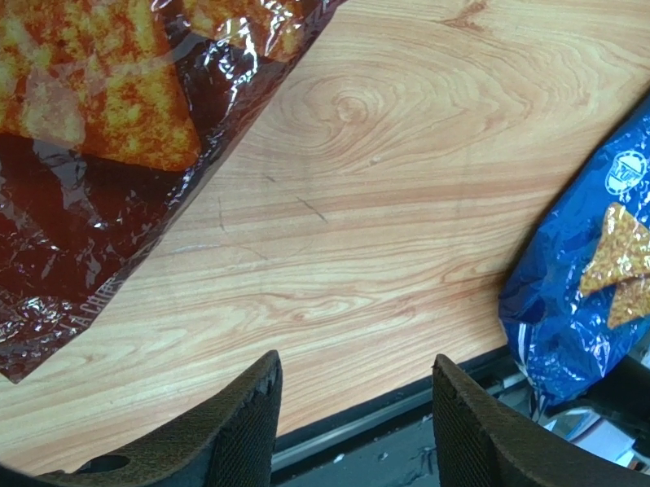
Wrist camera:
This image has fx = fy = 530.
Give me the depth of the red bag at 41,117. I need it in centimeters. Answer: Depth: 10.6 cm.
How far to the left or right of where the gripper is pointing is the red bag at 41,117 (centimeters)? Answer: From here, 6.3 cm left.
